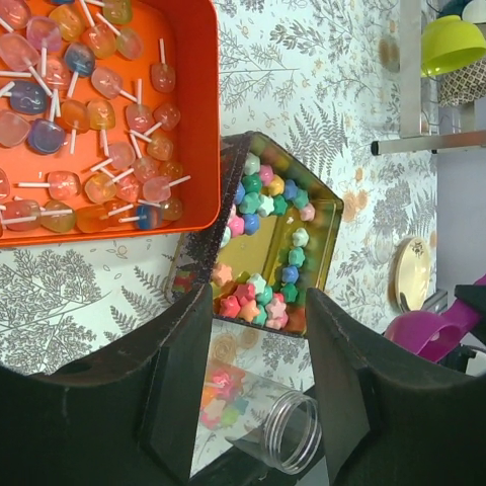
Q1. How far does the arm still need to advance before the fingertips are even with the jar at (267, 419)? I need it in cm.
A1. About 1.7 centimeters along the axis.

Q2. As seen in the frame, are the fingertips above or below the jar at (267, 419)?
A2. In the frame, the fingertips are above the jar at (267, 419).

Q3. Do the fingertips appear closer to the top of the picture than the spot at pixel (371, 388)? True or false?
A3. True.

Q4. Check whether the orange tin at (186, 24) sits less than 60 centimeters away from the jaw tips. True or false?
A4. true

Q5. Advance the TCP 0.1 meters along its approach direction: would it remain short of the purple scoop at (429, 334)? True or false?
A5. false

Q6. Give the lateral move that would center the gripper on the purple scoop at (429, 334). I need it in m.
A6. 0.133 meters to the right, approximately.

